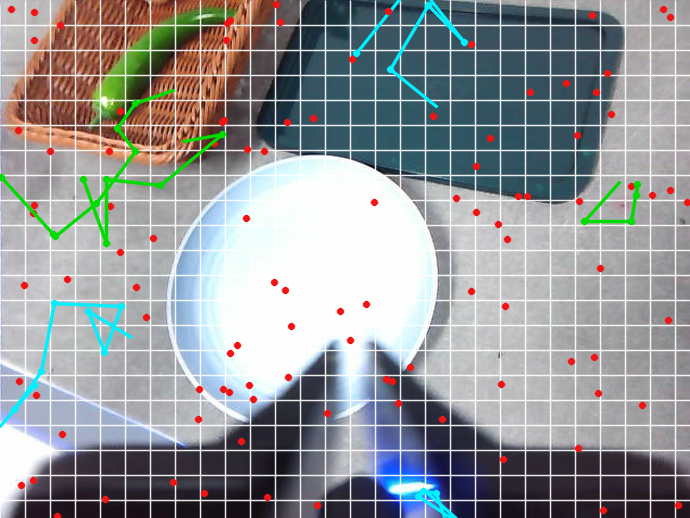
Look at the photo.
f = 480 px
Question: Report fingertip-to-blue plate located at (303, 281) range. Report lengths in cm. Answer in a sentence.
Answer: The fingertips are 24.8 centimeters from the blue plate located at (303, 281).

